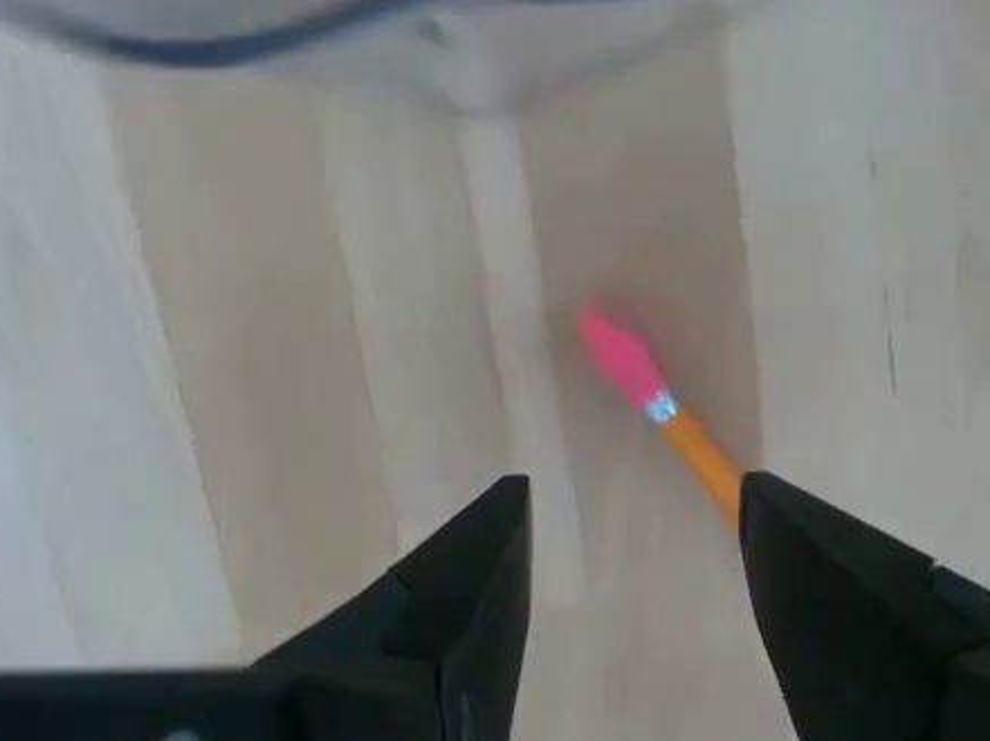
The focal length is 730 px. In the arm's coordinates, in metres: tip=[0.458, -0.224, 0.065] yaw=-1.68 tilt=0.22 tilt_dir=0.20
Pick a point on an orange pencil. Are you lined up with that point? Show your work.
Orange pencil: pixel (613, 344)
Where the gripper would land: (637, 415)
Gap right in the image: about -0.006 m
Gap up in the image: about 0.017 m
Image right, in the arm's axes = (cos(yaw), sin(yaw)) = (cos(-1.68), sin(-1.68)) = (-0.109, -0.994)
Image up, in the arm's axes = (-sin(yaw), cos(yaw)) = (0.994, -0.109)
Move = gap right * image right + gap up * image up = -0.006 * (-0.109, -0.994) + 0.017 * (0.994, -0.109) = (0.018, 0.004) m
New position = tip + move = (0.458, -0.224) + (0.018, 0.004) = (0.476, -0.220) m
Length of the move = sqrt(0.018^2 + 0.004^2) = 0.018 m
Lined up (within 0.02 m)? 0.018 < 0.02, so yes
